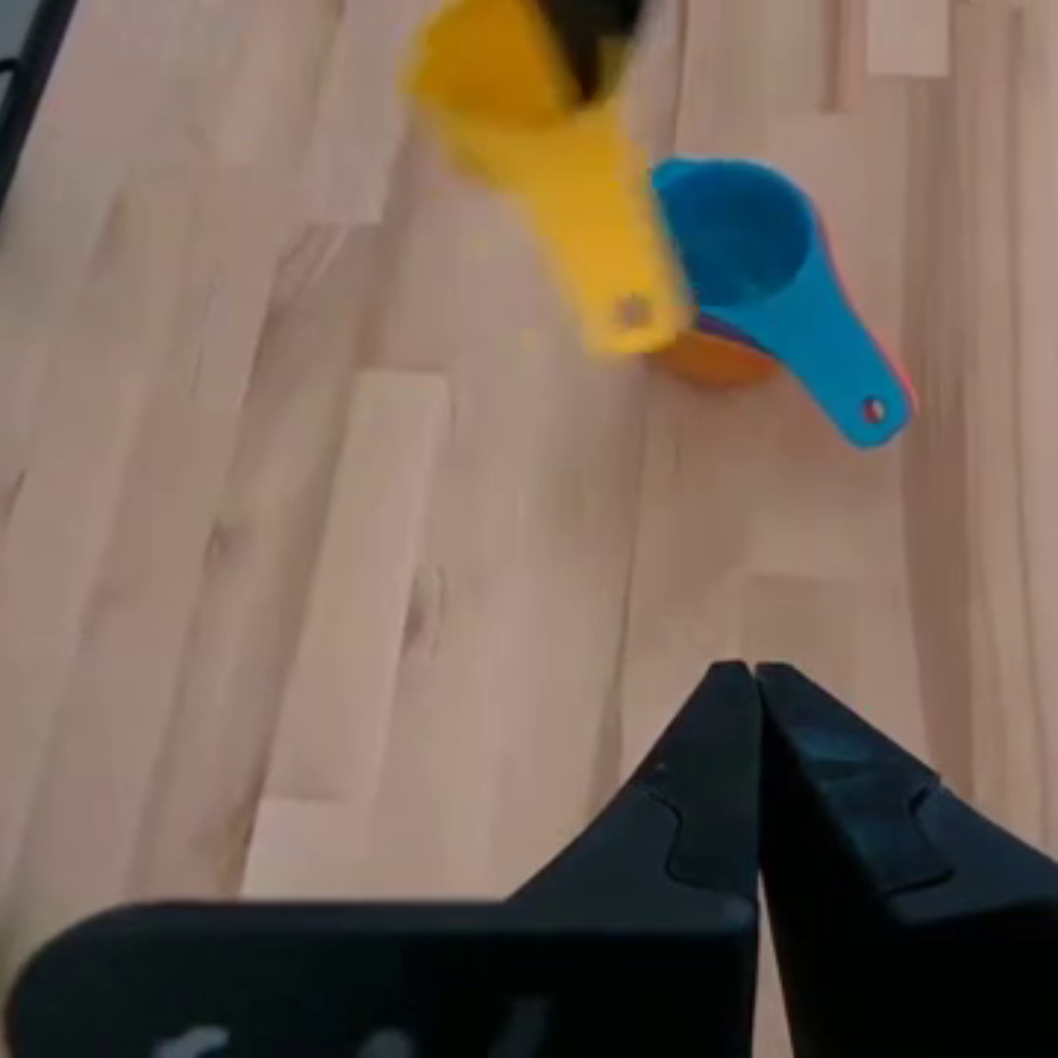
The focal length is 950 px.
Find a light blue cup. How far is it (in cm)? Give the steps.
Pixel: (742, 239)
Edges: (699, 159), (846, 440)
Size in pixels = √((846 - 699)² + (440 - 159)²) = 317 px
Real size ≈ 13.1 cm
Distance = focal length · real size / size in pixels = 950 · 13.1 / 317 = 39.3 cm
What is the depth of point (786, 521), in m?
0.403
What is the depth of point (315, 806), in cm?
37.1
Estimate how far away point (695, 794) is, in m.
0.072
